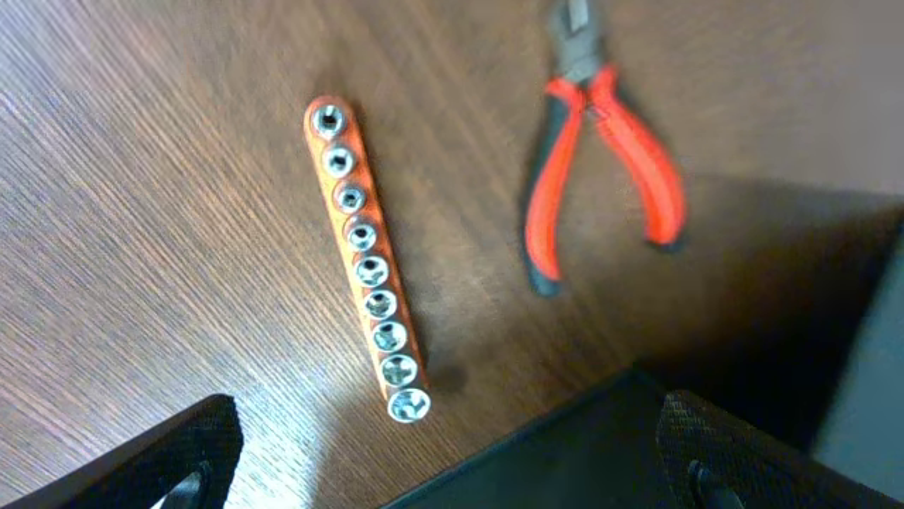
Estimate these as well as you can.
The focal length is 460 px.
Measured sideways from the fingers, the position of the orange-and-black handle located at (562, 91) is 4.0 cm to the right.
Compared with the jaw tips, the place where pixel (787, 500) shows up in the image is lower.
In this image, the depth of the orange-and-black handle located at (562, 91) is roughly 16.3 cm.
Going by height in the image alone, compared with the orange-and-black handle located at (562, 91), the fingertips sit lower.
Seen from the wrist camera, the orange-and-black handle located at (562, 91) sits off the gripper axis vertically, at 5.3 cm up.
